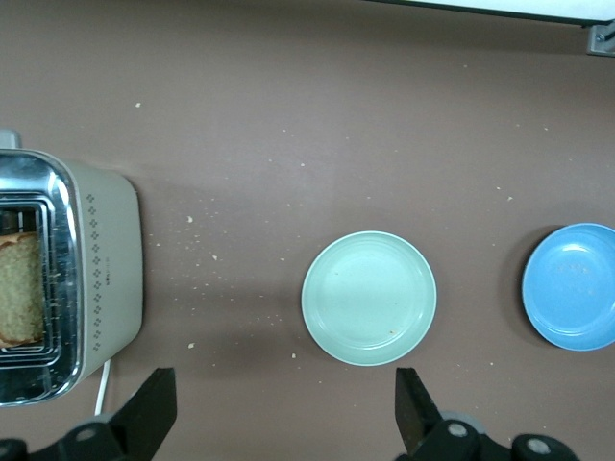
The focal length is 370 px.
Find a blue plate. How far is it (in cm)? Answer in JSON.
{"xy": [576, 286], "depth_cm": 58.2}
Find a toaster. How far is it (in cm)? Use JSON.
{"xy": [101, 270], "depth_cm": 40.0}
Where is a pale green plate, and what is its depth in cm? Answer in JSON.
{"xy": [370, 299], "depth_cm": 56.0}
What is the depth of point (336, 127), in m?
0.550
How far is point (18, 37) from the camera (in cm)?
50.9
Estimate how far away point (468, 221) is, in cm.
57.2
